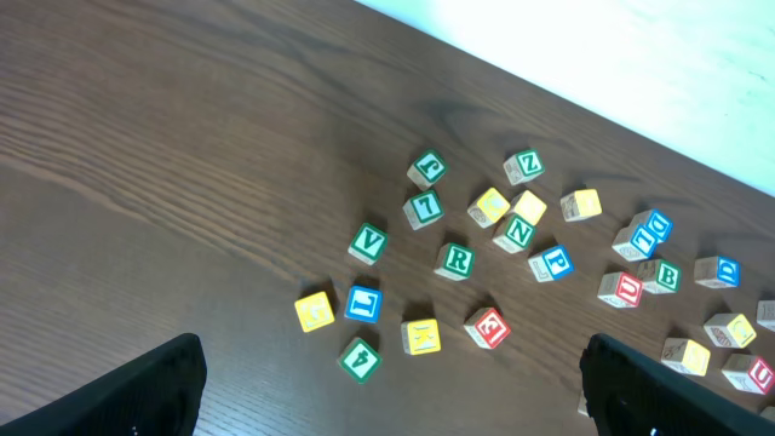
Operator: Relative to my fingertips, how far to the side is the yellow cube near (313, 307)?
Robot: Should be 7.2 centimeters left.
Operator: The yellow-faced cube near (488, 207) sits on which side of the fingers, left or right?
Robot: Pretty sure it's right.
Operator: Forward distance along the gripper's pointing direction, fingertips to the yellow-faced cube near (488, 207)?
Robot: Something like 32.0 centimeters.
Operator: How far must you still advance to be level with the yellow cube near (313, 307)?
Robot: Around 22.4 centimeters to go.
